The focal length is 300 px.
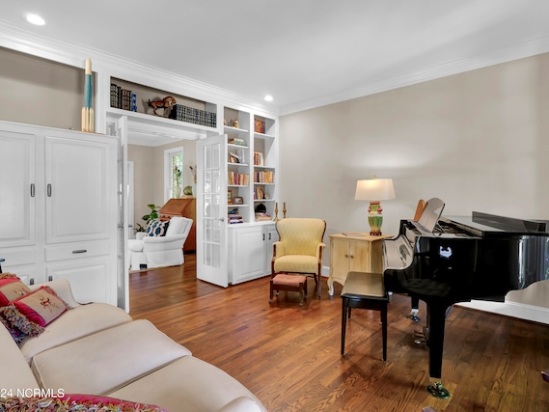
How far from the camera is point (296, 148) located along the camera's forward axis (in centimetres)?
490

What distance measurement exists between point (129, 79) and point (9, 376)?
3.35 meters

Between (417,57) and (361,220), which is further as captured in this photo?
(361,220)

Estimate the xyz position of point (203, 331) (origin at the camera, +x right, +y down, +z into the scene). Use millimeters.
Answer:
(-645, 1143, 2761)

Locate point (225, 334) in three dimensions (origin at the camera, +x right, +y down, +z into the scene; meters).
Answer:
(-0.43, 1.14, 2.69)

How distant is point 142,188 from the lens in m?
8.16

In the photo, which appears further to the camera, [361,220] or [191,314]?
[361,220]

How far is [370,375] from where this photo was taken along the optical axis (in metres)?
2.02

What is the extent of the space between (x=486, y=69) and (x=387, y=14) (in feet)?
4.96

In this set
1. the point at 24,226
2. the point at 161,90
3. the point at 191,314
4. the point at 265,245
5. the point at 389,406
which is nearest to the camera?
the point at 389,406

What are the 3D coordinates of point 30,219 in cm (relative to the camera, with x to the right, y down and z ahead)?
(-193, 11, 246)

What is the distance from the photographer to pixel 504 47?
2966 millimetres

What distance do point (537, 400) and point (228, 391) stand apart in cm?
188

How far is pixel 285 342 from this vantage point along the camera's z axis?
2.52m

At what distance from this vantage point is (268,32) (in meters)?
2.75

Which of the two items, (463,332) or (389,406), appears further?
(463,332)

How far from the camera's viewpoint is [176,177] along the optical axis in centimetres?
791

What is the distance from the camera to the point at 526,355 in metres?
2.23

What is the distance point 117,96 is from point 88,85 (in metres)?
0.47

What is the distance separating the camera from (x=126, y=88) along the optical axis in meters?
3.57

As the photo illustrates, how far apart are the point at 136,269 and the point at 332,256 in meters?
3.63

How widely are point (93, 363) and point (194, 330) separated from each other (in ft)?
5.01

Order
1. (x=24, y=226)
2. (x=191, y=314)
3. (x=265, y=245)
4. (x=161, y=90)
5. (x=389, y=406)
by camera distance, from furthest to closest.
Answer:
(x=265, y=245) → (x=161, y=90) → (x=191, y=314) → (x=24, y=226) → (x=389, y=406)
